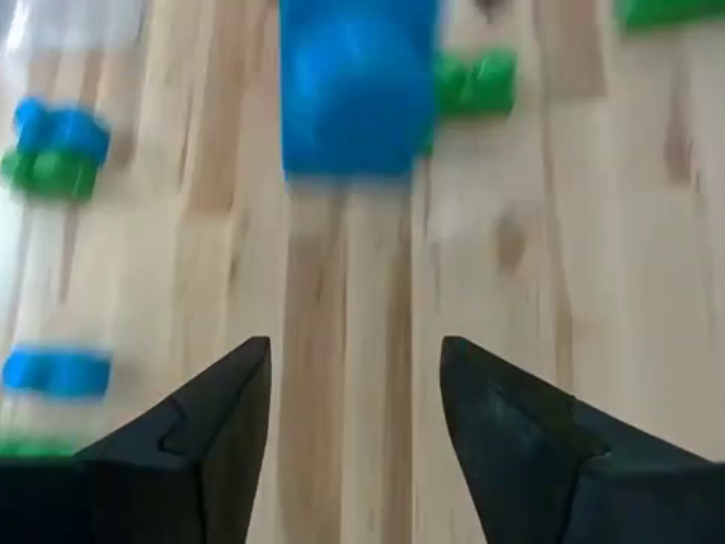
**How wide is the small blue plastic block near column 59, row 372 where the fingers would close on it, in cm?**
3.3 cm

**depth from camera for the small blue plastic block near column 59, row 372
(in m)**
0.327 m

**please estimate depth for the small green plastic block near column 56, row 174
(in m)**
0.369 m

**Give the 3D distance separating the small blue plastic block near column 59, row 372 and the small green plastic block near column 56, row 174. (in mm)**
150 mm

